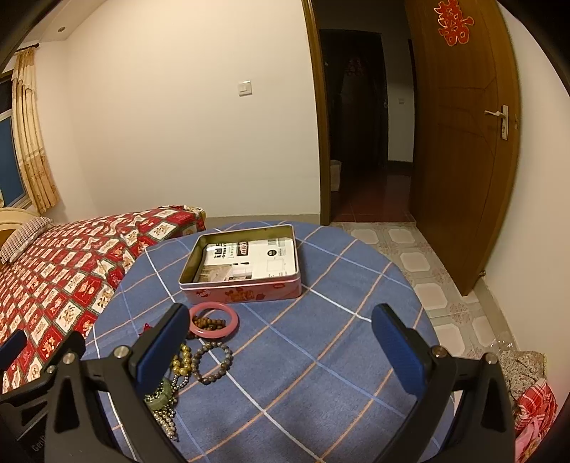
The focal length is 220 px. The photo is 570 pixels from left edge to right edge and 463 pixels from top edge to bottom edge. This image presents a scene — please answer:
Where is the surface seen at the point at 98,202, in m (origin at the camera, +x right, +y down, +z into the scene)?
(-1.951, -0.437, 1.740)

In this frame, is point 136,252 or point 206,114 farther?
point 206,114

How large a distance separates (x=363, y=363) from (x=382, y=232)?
56.82 inches

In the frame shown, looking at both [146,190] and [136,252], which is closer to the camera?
[136,252]

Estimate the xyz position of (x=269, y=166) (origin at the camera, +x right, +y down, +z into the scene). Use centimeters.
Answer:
(-5.9, -52.2, 143.3)

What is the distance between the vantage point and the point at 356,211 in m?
1.78

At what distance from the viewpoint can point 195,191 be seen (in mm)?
1594

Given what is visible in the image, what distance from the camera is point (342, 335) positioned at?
0.874 feet

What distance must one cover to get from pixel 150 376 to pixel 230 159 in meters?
1.53

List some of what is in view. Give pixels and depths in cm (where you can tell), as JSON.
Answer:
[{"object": "pink bangle", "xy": [213, 320]}, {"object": "open wooden door", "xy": [460, 142]}, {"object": "tin", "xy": [246, 264], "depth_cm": 41.9}]

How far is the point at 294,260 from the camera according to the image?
0.37 m

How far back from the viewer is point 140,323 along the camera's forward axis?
0.31 m

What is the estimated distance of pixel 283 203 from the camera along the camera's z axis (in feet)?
5.20

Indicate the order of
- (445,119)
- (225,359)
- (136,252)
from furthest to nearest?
(445,119)
(136,252)
(225,359)

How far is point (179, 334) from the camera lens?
0.296 feet

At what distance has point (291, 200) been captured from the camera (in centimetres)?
156.6

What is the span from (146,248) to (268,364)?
419mm

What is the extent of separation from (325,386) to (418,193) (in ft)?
5.69
